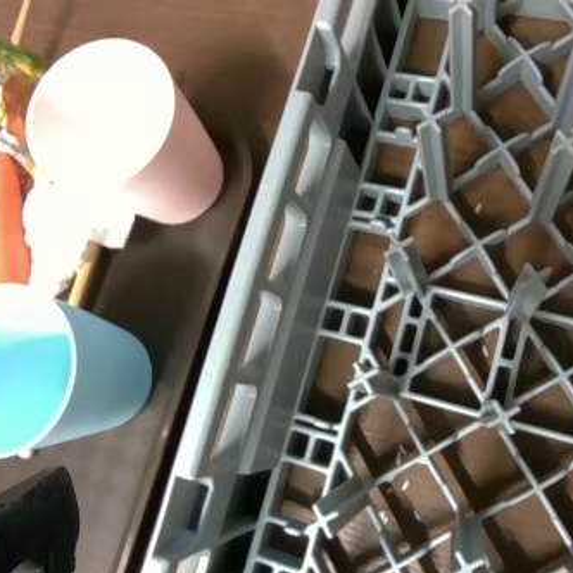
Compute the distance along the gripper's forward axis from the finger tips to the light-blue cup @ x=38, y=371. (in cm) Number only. 18.1
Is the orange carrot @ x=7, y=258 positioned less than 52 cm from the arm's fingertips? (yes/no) yes
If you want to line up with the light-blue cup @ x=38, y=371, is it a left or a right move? left
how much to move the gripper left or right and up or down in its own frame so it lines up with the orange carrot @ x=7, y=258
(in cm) left: 20.9, down: 3.8
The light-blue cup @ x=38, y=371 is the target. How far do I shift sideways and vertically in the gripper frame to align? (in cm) left: 17.2, down: 8.2
